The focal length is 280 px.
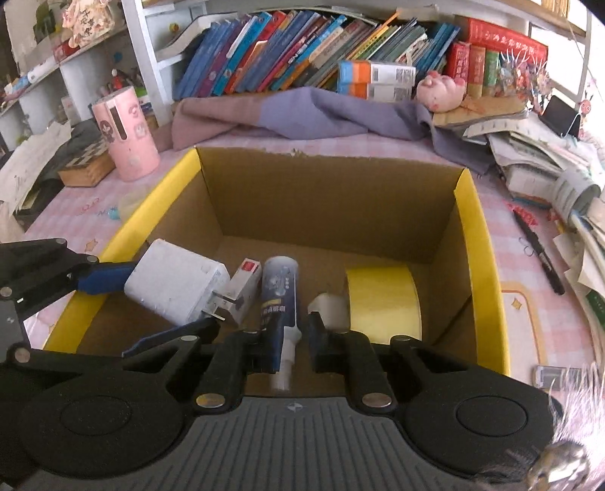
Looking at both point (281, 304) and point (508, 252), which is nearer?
point (281, 304)

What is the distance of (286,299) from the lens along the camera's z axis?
0.223 meters

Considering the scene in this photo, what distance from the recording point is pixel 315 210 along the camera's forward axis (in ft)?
0.841

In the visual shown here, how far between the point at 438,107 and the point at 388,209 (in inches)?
13.20

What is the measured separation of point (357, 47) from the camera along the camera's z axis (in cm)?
44.7

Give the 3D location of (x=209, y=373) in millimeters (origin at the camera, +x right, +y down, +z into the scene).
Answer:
(-22, 32, 67)

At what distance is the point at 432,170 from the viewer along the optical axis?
0.193m

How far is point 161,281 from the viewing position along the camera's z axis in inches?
5.76

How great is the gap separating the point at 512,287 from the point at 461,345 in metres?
0.169

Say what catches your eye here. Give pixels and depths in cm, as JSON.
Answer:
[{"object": "slim tube", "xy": [279, 295], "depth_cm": 22.6}, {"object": "cluttered counter", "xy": [525, 264], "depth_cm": 25.2}]

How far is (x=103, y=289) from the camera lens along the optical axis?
0.137m

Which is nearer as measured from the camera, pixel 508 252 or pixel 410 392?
pixel 410 392

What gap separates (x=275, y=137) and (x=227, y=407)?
0.494 m

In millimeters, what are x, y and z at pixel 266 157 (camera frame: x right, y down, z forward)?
(-22, -78, 227)

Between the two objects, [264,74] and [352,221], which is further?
[264,74]

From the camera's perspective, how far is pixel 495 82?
41.5cm

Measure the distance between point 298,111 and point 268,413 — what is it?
1.597ft

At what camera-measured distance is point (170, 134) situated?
506 mm
